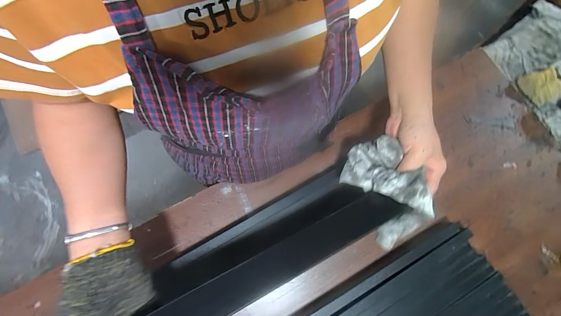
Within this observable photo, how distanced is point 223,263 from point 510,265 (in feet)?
1.64

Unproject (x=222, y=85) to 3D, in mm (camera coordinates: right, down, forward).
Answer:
(-48, -60, 222)

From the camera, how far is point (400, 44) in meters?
0.36

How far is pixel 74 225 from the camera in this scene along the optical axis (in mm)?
299

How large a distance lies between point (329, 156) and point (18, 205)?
5.631 ft

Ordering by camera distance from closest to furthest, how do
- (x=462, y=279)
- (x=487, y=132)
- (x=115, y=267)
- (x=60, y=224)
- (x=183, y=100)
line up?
1. (x=183, y=100)
2. (x=115, y=267)
3. (x=462, y=279)
4. (x=487, y=132)
5. (x=60, y=224)

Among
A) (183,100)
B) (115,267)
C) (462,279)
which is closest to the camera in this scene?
(183,100)

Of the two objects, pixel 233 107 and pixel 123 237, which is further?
pixel 123 237

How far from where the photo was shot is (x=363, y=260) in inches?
18.18

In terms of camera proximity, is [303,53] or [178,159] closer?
[303,53]

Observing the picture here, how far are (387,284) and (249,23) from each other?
1.408 ft

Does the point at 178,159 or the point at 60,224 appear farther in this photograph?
the point at 60,224

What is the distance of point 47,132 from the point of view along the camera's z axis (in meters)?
0.31

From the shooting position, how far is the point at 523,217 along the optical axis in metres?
0.49

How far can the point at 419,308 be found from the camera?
422mm

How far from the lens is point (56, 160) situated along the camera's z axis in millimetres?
313

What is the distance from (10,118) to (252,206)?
1581 mm

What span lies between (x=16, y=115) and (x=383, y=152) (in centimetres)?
177.6

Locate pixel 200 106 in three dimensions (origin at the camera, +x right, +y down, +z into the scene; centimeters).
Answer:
(-7.0, -4.4, 23.1)

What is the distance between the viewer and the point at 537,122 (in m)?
0.54

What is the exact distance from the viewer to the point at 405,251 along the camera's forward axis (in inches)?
17.46

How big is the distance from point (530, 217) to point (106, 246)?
0.68 m

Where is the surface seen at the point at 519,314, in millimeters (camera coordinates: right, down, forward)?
(369, 241, 412)
